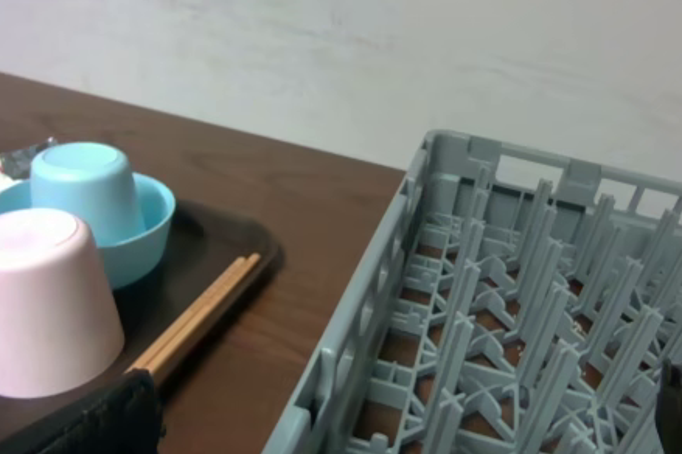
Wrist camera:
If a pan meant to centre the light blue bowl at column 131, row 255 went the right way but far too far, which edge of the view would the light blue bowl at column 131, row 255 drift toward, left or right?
right
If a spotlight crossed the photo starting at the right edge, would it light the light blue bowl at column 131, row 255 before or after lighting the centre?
after
